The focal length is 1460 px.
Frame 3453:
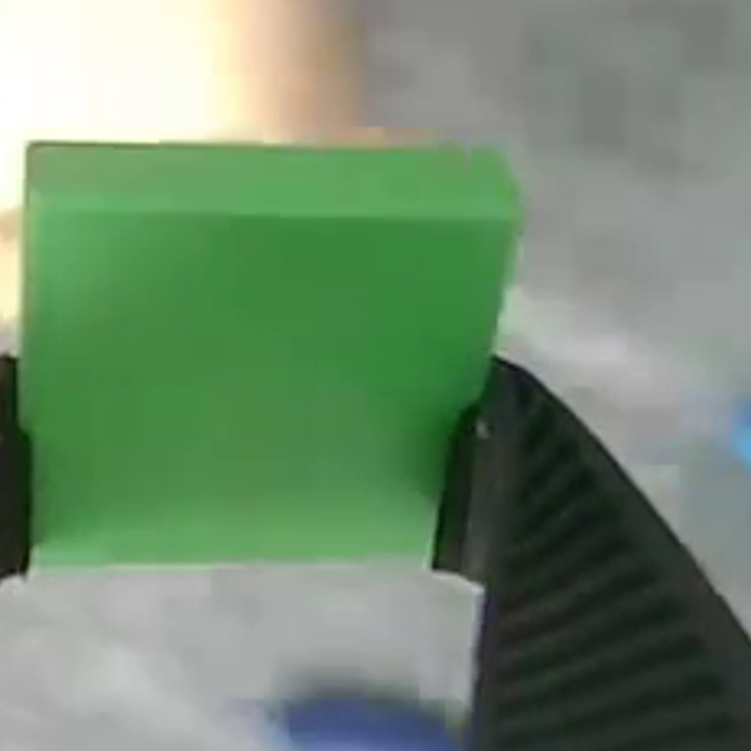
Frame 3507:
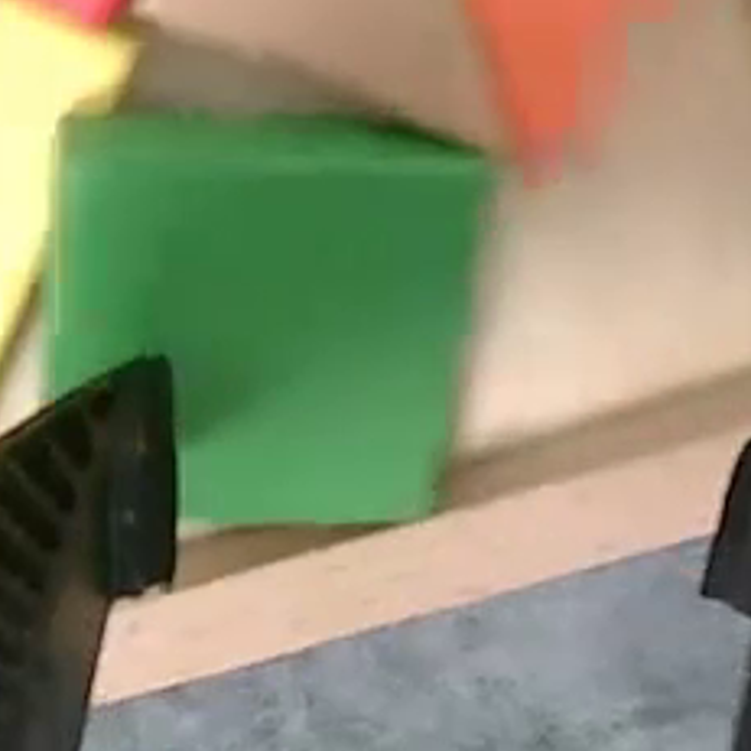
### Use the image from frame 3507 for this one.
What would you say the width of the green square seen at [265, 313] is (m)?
approx. 0.036 m

